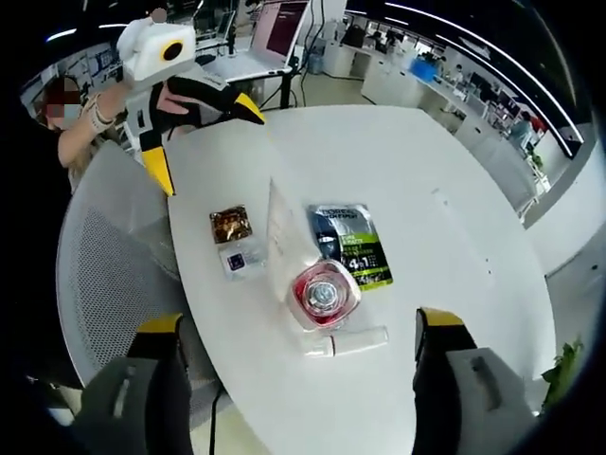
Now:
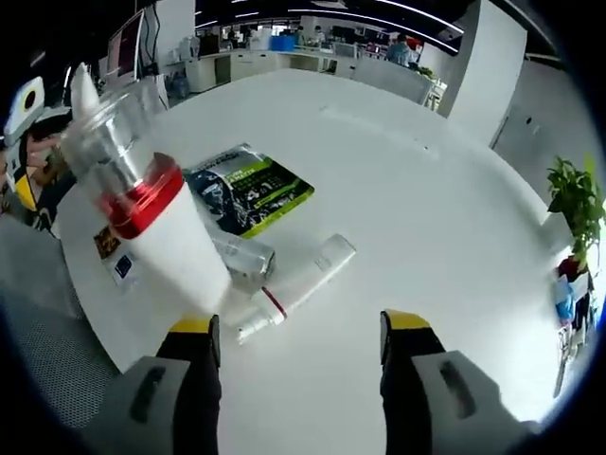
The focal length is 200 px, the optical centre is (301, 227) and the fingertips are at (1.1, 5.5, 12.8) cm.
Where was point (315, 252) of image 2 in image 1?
[369, 333]
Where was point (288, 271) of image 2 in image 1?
[349, 333]
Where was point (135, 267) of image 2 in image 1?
[248, 270]
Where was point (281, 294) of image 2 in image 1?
[339, 343]
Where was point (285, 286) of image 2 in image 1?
[343, 340]
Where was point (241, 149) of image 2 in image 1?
[360, 209]
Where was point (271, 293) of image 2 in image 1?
[334, 340]
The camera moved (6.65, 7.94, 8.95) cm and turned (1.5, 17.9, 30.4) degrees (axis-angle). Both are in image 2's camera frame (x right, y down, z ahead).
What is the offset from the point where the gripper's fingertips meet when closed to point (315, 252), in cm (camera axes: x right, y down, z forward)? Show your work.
Same point in image 1: (369, 333)
Lens distortion: too large to triangulate
Depth ~ 16.3 cm
Right of the camera = (x - centre x) * depth / focal length = (315 - 301) * 16.3 / 200 = 1.1 cm
Down from the camera = (y - centre y) * depth / focal length = (252 - 227) * 16.3 / 200 = 2.0 cm
Offset = (right, down, depth) - fingertips = (1.1, 2.0, 16.3) - (1.1, 5.5, 12.8) = (0.0, -3.5, 3.5) cm
Is that point where the fingertips would close? no
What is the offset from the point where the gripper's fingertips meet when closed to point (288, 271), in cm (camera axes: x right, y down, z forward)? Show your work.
Same point in image 1: (349, 333)
Lens distortion: too large to triangulate
Depth ~ 15.2 cm
Right of the camera = (x - centre x) * depth / focal length = (288 - 301) * 15.2 / 200 = -1.0 cm
Down from the camera = (y - centre y) * depth / focal length = (271 - 227) * 15.2 / 200 = 3.3 cm
Offset = (right, down, depth) - fingertips = (-1.0, 3.3, 15.2) - (1.1, 5.5, 12.8) = (-2.1, -2.2, 2.4) cm
Is that point where the fingertips would close? no
